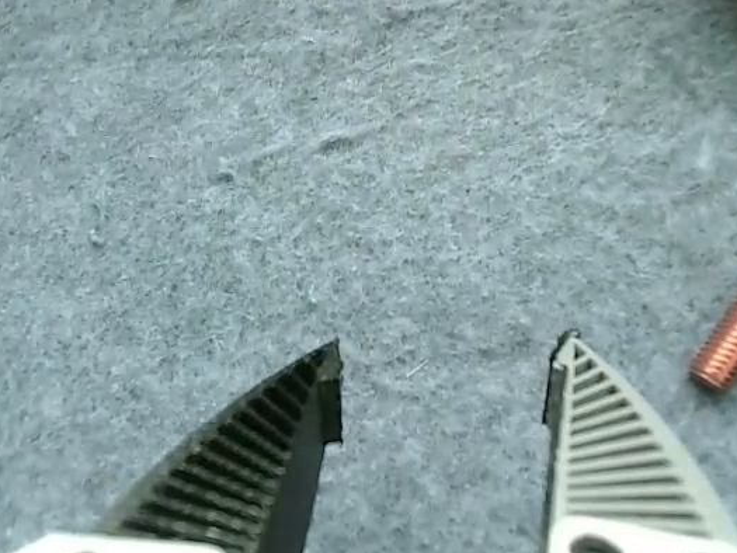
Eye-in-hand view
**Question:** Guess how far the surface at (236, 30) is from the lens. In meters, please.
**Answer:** 0.199

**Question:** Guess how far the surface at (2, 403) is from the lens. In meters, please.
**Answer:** 0.192

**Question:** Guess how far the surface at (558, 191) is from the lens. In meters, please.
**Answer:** 0.156

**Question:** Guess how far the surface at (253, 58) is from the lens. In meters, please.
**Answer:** 0.195

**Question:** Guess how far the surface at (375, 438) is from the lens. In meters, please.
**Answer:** 0.155

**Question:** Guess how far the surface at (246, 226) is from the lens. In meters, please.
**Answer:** 0.181

